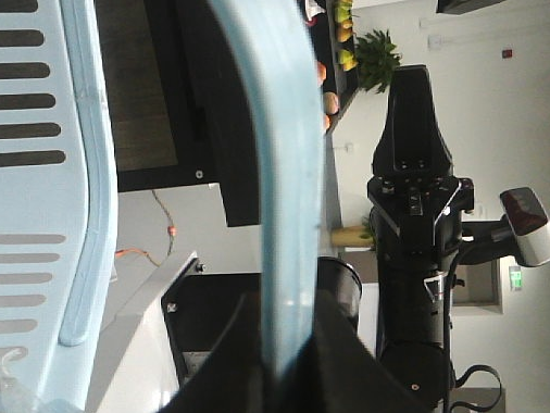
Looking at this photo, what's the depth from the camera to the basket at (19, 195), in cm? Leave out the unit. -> 28.1
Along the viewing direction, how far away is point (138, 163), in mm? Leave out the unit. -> 991
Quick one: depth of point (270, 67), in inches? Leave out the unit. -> 3.1
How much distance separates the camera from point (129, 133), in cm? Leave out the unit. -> 97.7
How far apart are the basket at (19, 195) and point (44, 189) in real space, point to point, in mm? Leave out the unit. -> 12
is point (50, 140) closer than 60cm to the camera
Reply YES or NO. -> YES
